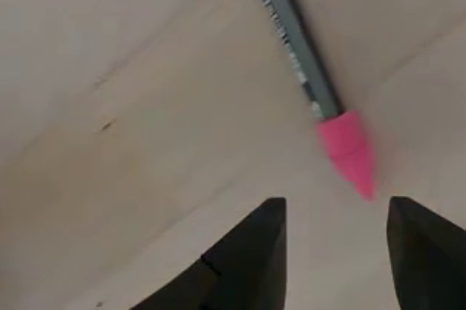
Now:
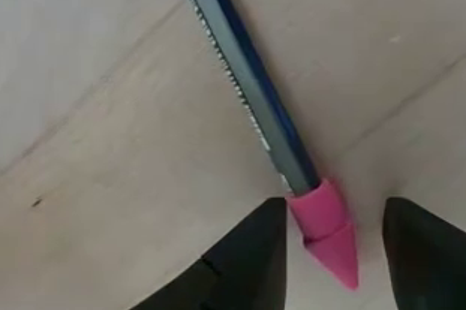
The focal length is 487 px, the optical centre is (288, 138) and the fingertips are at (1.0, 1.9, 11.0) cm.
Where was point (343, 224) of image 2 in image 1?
[362, 146]
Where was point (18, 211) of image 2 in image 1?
[91, 132]
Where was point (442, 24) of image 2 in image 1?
out of view
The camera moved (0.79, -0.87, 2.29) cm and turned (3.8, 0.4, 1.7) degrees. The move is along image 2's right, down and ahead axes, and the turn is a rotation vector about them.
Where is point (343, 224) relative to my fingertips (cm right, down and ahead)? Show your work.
In image 1: (362, 146)
Lens distortion: small
Without the rotation = (362, 146) rotated by (-3.8, -0.4, -1.7) degrees = (359, 176)
Parallax in y = 176 - 224 = -48 px
Pixels from centre = 176 - 138 = 38 px
Depth = (focal length * move down - pixels from centre * move ahead) / parallax = (487 * (-0.87) - 38 * 2.29) / (-48) = (-423.69 - 87.02) / (-48) = -510.71 / (-48) = 10.6 cm
Right of the camera = (x - centre x) * depth / focal length = (343 - 288) * 10.6 / 487 = 1.2 cm
Down from the camera = (y - centre y) * depth / focal length = (224 - 138) * 10.6 / 487 = 1.9 cm
Offset = (right, down, depth) - fingertips = (1.2, 1.9, 10.6) - (1.0, 1.9, 11.0) = (0.2, 0.0, -0.4) cm
Would closing now pinch that exact spot? yes
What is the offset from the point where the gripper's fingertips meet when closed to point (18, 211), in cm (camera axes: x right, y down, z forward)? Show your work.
In image 1: (91, 132)
Lens distortion: small
Without the rotation = (91, 132) rotated by (-3.8, -0.4, -1.7) degrees = (87, 170)
Parallax in x = 87 - 18 = 69 px
Pixels from centre = 87 - 288 = -201 px
Depth = (focal length * move right - pixels from centre * move ahead) / parallax = (487 * 0.79 - (-201) * 2.29) / 69 = (384.73 - (-460.29)) / 69 = 845.02 / 69 = 12.2 cm
Right of the camera = (x - centre x) * depth / focal length = (18 - 288) * 12.2 / 487 = -6.8 cm
Down from the camera = (y - centre y) * depth / focal length = (211 - 138) * 12.2 / 487 = 1.8 cm
Offset = (right, down, depth) - fingertips = (-6.8, 1.8, 12.2) - (1.0, 1.9, 11.0) = (-7.8, -0.1, 1.2) cm
Would closing now pinch that exact spot? no
